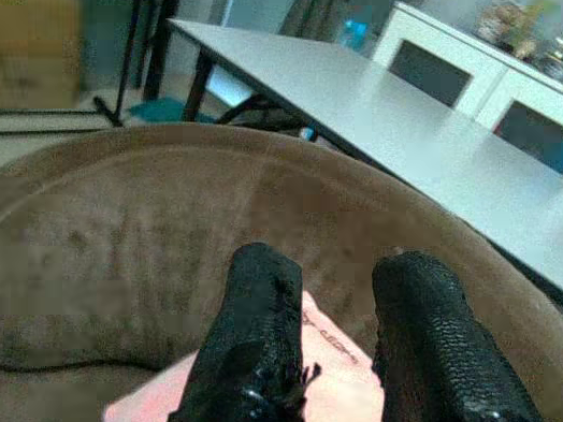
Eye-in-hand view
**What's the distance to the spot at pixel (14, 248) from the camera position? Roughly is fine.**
48 cm

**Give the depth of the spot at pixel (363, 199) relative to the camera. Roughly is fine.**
54 cm

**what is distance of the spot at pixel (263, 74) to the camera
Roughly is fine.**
76 cm

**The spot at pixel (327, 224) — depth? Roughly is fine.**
53 cm

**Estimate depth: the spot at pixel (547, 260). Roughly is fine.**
57 cm

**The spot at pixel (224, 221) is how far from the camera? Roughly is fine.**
54 cm

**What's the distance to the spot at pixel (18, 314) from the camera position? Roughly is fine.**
51 cm

